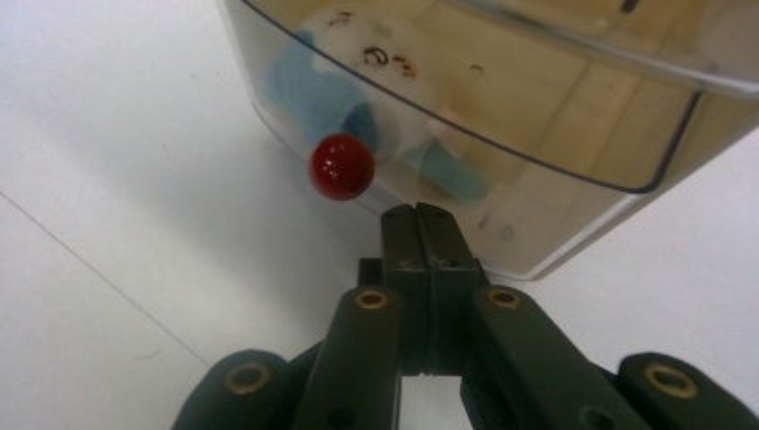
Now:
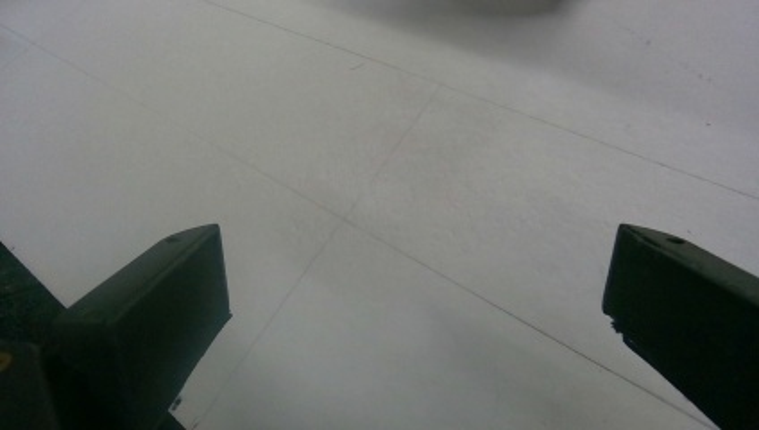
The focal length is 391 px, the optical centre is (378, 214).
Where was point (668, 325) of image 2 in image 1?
on the gripper
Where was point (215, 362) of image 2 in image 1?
out of view
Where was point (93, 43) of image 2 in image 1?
out of view
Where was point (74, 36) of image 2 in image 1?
out of view
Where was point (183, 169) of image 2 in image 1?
out of view
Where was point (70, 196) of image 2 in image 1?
out of view
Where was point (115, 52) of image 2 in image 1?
out of view
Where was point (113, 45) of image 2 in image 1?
out of view
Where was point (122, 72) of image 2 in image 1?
out of view
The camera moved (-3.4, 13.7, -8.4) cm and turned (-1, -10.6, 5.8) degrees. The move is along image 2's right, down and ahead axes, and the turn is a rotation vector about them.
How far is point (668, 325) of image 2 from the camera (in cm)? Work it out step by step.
Match in image 1: it moves with the camera, so can't triangulate
Estimated depth ≈ 7.5 cm
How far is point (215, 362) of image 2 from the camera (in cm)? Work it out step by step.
Match in image 1: out of view, so can't triangulate
Estimated depth ≈ 16.8 cm
